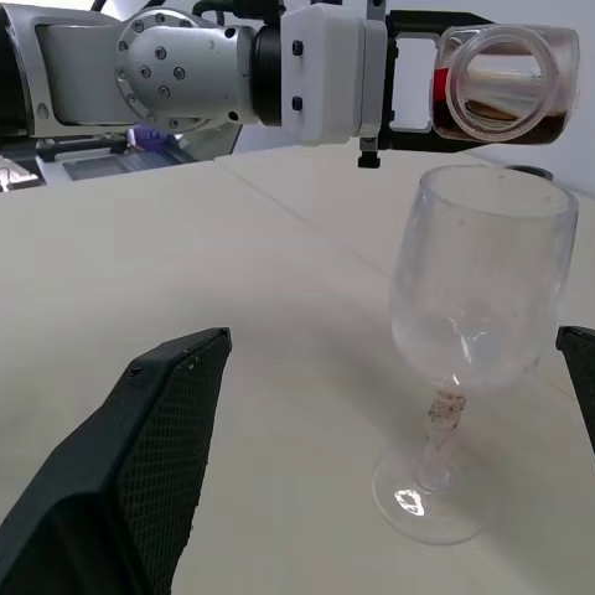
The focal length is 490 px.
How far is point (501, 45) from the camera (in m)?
0.17
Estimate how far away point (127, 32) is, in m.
0.21
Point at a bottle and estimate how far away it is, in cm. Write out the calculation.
Pixel: (493, 108)
Edge pixels: (433, 81), (576, 87)
Apparent size = √((576 − 433)² + (87 − 81)²) = 143 px
Physical size ≈ 5.1 cm
Depth = focal length × physical size / apparent size = 490 × 5.1 / 143 = 17.5 cm
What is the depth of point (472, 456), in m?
0.28
